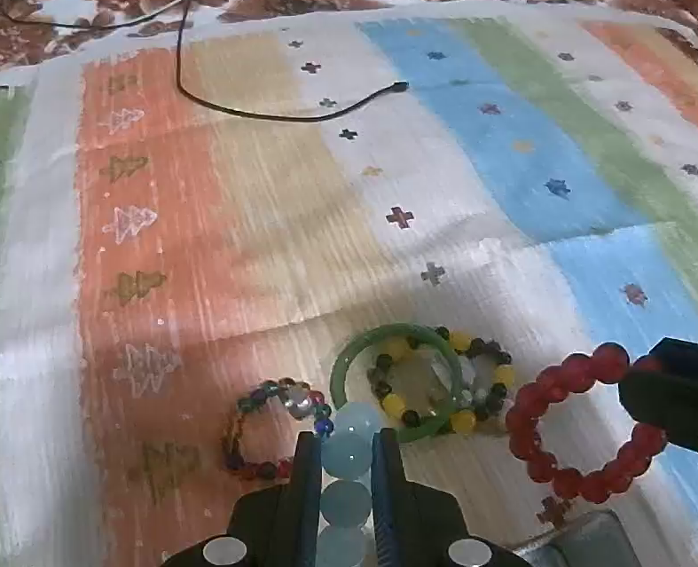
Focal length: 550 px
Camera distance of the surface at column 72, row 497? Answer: 24.6 cm.
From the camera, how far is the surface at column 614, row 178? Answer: 44.1 cm.
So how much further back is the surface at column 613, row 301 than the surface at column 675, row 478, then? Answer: 8.6 cm.
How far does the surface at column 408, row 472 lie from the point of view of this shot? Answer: 27.5 cm.
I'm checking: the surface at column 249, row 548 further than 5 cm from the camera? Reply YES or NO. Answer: YES.
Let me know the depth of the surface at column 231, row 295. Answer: 34.2 cm.
